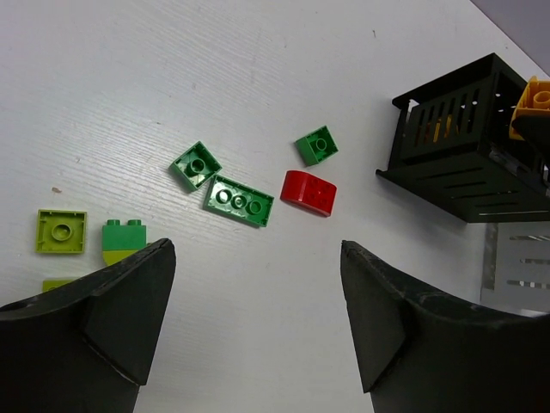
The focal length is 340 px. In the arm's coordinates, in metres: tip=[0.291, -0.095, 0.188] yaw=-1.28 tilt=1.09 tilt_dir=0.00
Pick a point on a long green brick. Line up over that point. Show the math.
Long green brick: pixel (239, 200)
Where the gripper would land: (170, 249)
Error right in the picture ~ 0.062 m
Error up in the picture ~ 0.048 m
Picture right, in the arm's axes = (cos(yaw), sin(yaw)) = (cos(-1.28), sin(-1.28)) = (0.287, -0.958)
Picture up, in the arm's axes = (-sin(yaw), cos(yaw)) = (0.958, 0.287)
Move = error right * picture right + error up * picture up = 0.062 * (0.287, -0.958) + 0.048 * (0.958, 0.287) = (0.064, -0.046) m
New position = tip + move = (0.291, -0.095) + (0.064, -0.046) = (0.355, -0.141) m
Distance to move = sqrt(0.064**2 + (-0.046)**2) = 0.079 m
Lined up before the move (within 0.02 m)? 0.079 >= 0.02, so no
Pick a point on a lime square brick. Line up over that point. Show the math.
Lime square brick: pixel (60, 231)
Where the gripper would land: (170, 249)
Error right in the picture ~ -0.087 m
Error up in the picture ~ 0.013 m
Picture right, in the arm's axes = (cos(yaw), sin(yaw)) = (cos(-1.28), sin(-1.28)) = (0.287, -0.958)
Picture up, in the arm's axes = (-sin(yaw), cos(yaw)) = (0.958, 0.287)
Move = error right * picture right + error up * picture up = -0.087 * (0.287, -0.958) + 0.013 * (0.958, 0.287) = (-0.013, 0.087) m
New position = tip + move = (0.291, -0.095) + (-0.013, 0.087) = (0.278, -0.008) m
Distance to move = sqrt((-0.013)**2 + 0.087**2) = 0.088 m
Lined up before the move (within 0.02 m)? 0.088 >= 0.02, so no
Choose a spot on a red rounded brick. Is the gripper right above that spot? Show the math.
Red rounded brick: pixel (308, 192)
Where the gripper would land: (170, 249)
Error right in the picture ~ 0.133 m
Error up in the picture ~ 0.060 m
Picture right, in the arm's axes = (cos(yaw), sin(yaw)) = (cos(-1.28), sin(-1.28)) = (0.287, -0.958)
Picture up, in the arm's axes = (-sin(yaw), cos(yaw)) = (0.958, 0.287)
Move = error right * picture right + error up * picture up = 0.133 * (0.287, -0.958) + 0.060 * (0.958, 0.287) = (0.096, -0.110) m
New position = tip + move = (0.291, -0.095) + (0.096, -0.110) = (0.387, -0.205) m
Distance to move = sqrt(0.096**2 + (-0.110)**2) = 0.146 m
Lined up (within 0.02 m)? 0.146 >= 0.02, so no
